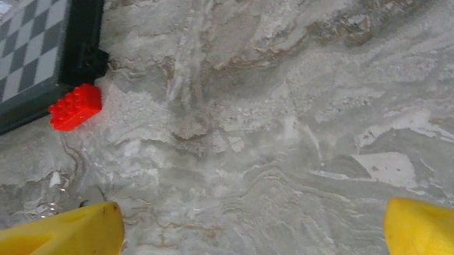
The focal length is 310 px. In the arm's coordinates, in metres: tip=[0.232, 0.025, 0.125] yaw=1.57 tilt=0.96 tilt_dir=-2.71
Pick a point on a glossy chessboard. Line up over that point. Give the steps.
Glossy chessboard: pixel (39, 45)
Where the gripper would land: (349, 218)
Error right in the picture: about -0.358 m
Error up in the picture: about 0.218 m
Picture right, in the arm's axes = (cos(yaw), sin(yaw)) = (cos(1.57), sin(1.57)) = (0.001, 1.000)
Picture up, in the arm's axes = (-sin(yaw), cos(yaw)) = (-1.000, 0.001)
Move = error right * picture right + error up * picture up = -0.358 * (0.001, 1.000) + 0.218 * (-1.000, 0.001) = (-0.218, -0.358) m
Target = tip + move = (0.232, 0.025) + (-0.218, -0.358) = (0.014, -0.333) m
Length of the move = sqrt((-0.218)^2 + (-0.358)^2) = 0.419 m
Lined up before moving (within 0.02 m)? 0.419 >= 0.02, so no
